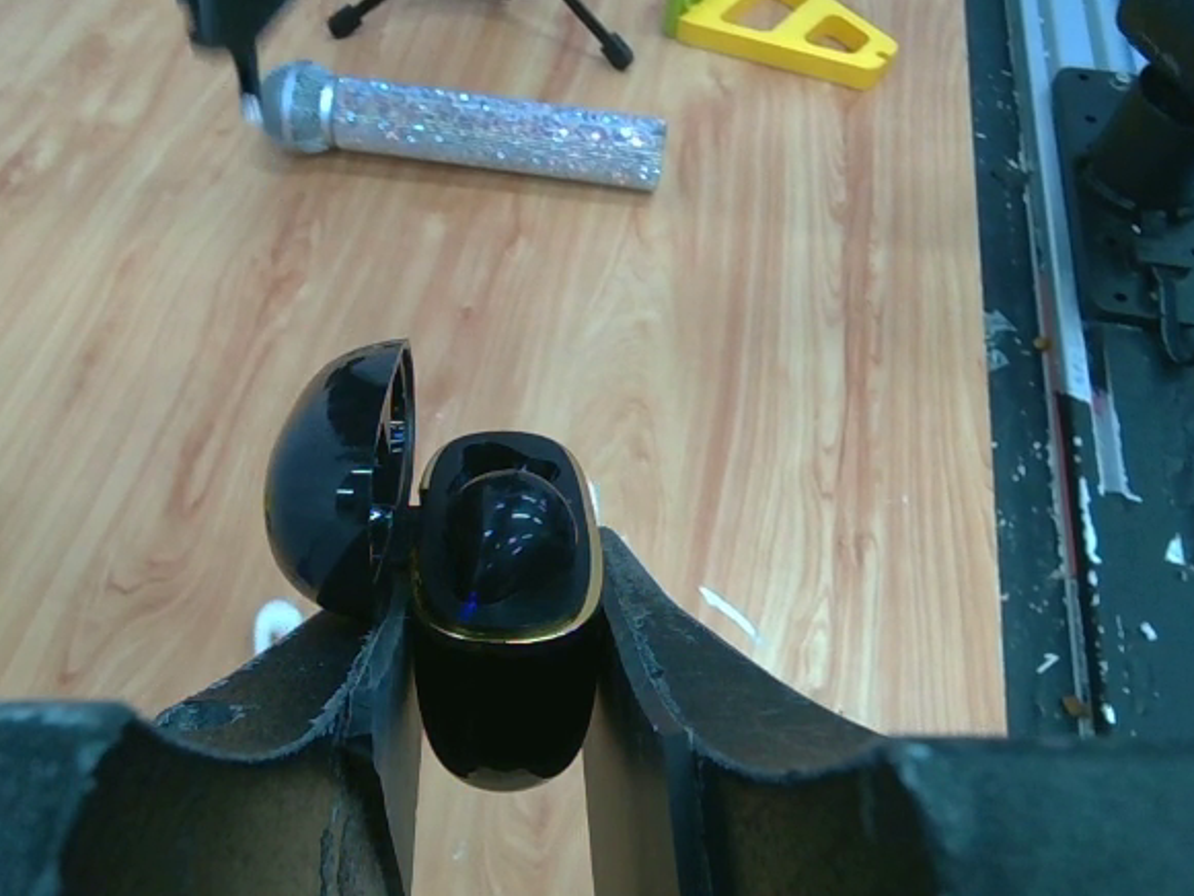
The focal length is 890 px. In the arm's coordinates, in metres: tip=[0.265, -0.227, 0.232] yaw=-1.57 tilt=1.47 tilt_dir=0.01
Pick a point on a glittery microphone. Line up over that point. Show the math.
Glittery microphone: at (329, 112)
Where the gripper would land: (509, 543)
Error right in the image ≈ -0.116 m
Error up in the image ≈ 0.356 m
Image right, in the arm's axes = (cos(yaw), sin(yaw)) = (cos(-1.57), sin(-1.57)) = (0.001, -1.000)
Image up, in the arm's axes = (-sin(yaw), cos(yaw)) = (1.000, 0.001)
Move = error right * image right + error up * image up = -0.116 * (0.001, -1.000) + 0.356 * (1.000, 0.001) = (0.356, 0.116) m
New position = tip + move = (0.265, -0.227) + (0.356, 0.116) = (0.621, -0.111) m
Length of the move = sqrt(0.356^2 + 0.116^2) = 0.374 m
Already lined up (within 0.02 m)? 0.374 >= 0.02, so no
